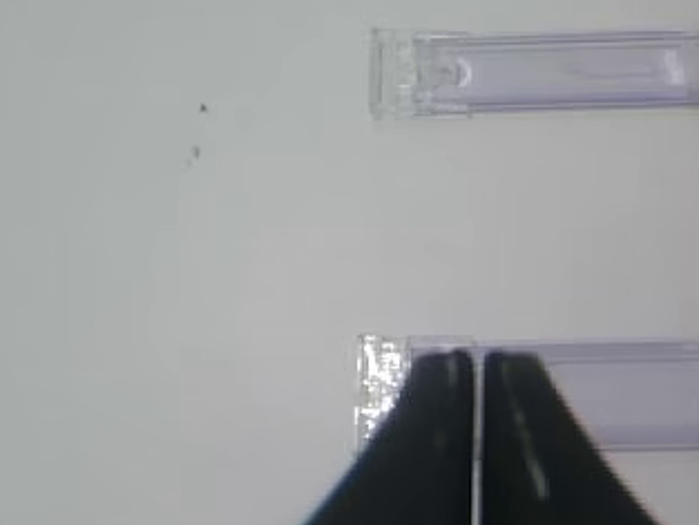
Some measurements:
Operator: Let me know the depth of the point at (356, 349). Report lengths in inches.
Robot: Estimated at 13.1 inches.
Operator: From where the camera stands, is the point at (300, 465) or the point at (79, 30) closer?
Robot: The point at (300, 465) is closest.
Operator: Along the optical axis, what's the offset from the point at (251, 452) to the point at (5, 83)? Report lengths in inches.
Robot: The point at (5, 83) sits 3.2 inches further back.
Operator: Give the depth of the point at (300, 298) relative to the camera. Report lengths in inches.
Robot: 13.6 inches, roughly.
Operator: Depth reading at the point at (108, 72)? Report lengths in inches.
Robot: Approximately 15.8 inches.
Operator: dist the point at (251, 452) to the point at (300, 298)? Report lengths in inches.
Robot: My estimate is 1.9 inches.
